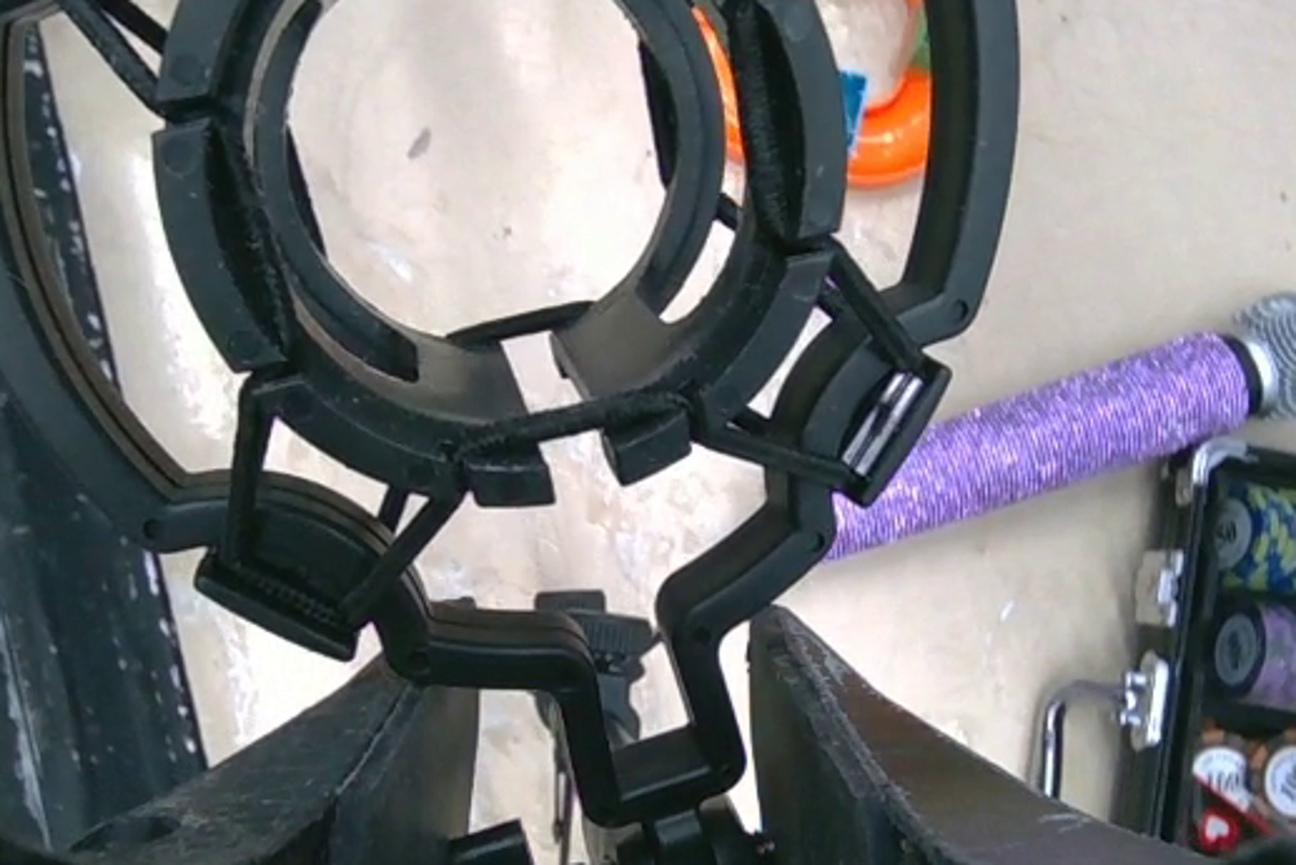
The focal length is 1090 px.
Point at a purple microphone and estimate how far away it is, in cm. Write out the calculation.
Pixel: (1111, 417)
Edges: (1079, 375), (1107, 471)
Apparent size = √((1107 - 1079)² + (471 - 375)²) = 100 px
Physical size ≈ 3.8 cm
Depth = focal length × physical size / apparent size = 1090 × 3.8 / 100 = 41.4 cm
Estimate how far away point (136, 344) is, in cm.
43.7
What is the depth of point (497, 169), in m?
0.448
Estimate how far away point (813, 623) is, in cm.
43.7
